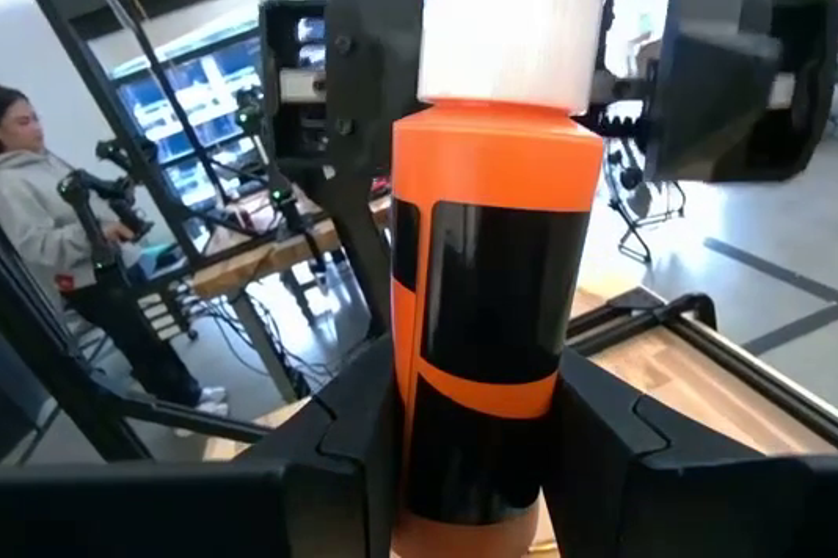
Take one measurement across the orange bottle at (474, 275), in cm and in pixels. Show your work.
Real size ≈ 2.7 cm
Opposite edges: (394, 275), (575, 275)
Size in the image = 575 − 394 = 181 px
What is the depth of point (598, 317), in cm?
77.4
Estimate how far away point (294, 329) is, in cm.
280.7
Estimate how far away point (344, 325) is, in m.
2.659
